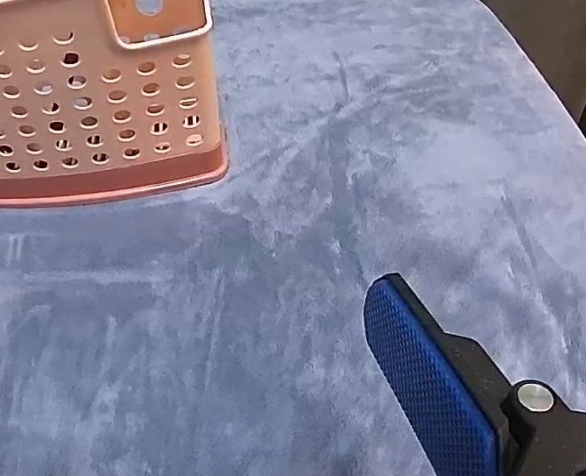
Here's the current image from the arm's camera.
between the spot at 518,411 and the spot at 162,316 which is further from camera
spot at 162,316
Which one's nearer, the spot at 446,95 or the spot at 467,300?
spot at 467,300
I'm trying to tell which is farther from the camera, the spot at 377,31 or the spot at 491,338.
spot at 377,31
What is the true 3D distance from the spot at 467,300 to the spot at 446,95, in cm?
18.0
